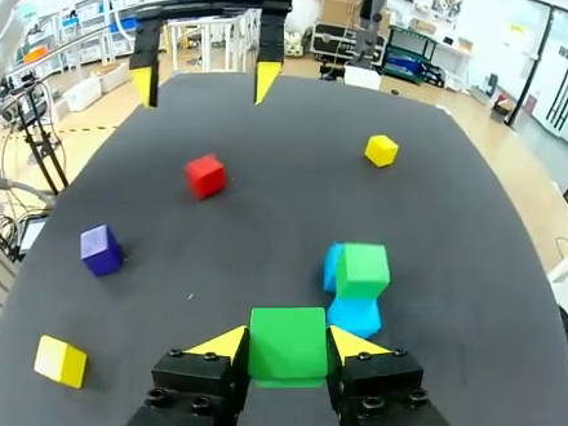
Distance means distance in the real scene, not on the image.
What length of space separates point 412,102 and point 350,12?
10.163 ft

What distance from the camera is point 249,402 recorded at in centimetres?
15.5

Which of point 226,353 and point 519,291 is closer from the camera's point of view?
point 226,353

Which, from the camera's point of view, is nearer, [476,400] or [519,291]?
[476,400]

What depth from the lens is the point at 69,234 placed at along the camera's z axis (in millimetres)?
234

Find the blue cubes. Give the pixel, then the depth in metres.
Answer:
(354,315), 0.177 metres

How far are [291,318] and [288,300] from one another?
119mm

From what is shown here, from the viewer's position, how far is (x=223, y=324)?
0.195m

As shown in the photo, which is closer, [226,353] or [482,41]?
[226,353]

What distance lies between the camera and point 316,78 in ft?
9.062

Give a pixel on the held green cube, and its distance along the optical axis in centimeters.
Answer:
[288,344], 9.2 centimeters

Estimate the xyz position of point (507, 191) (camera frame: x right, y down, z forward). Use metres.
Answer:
(1.884, -0.221, 1.732)

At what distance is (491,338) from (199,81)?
0.651 metres

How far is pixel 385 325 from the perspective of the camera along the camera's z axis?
0.202 meters

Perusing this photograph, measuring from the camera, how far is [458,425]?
0.136 metres

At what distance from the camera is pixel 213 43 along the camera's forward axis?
3.190 meters

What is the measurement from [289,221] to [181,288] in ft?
0.404

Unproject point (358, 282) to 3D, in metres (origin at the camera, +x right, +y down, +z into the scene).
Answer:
(0.048, 0.044, 0.167)

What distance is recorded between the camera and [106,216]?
256 millimetres

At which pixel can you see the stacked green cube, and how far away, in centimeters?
(362, 271), 17.0 centimeters
